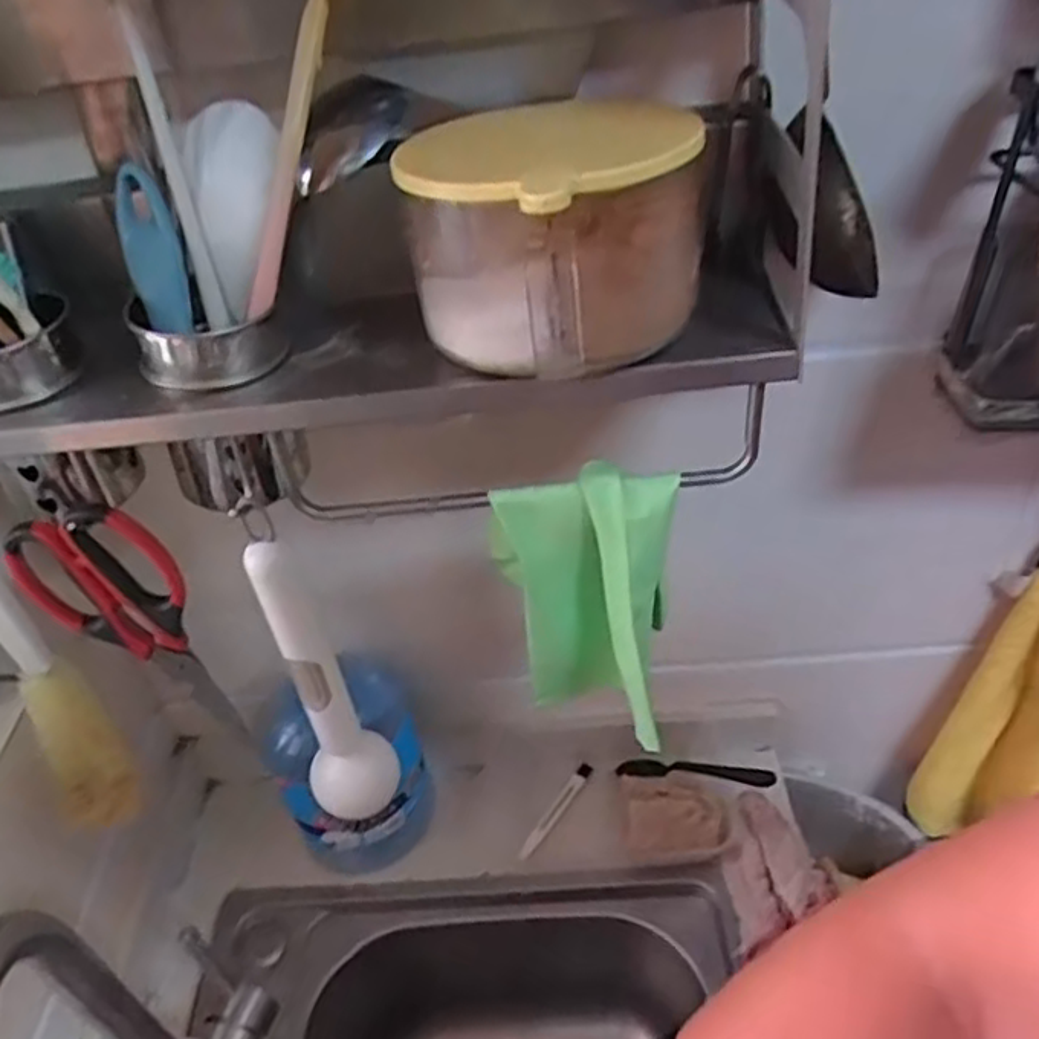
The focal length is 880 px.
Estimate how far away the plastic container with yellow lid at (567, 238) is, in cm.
40.3
